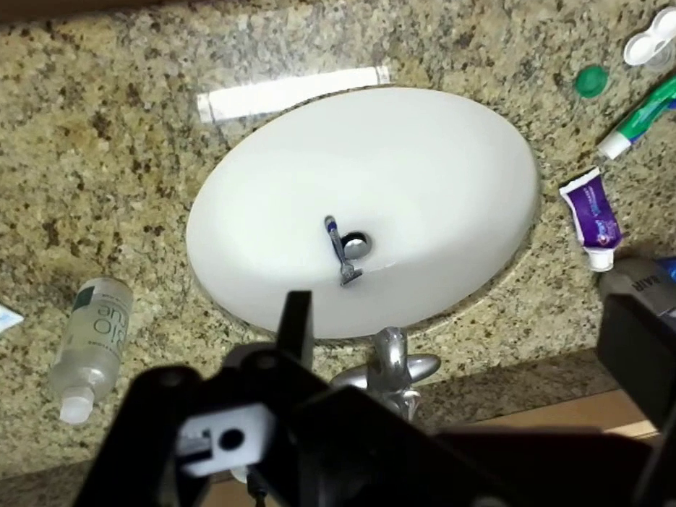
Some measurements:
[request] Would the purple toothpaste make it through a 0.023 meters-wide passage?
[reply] No
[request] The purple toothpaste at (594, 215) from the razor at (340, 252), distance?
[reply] Approx. 0.306 meters
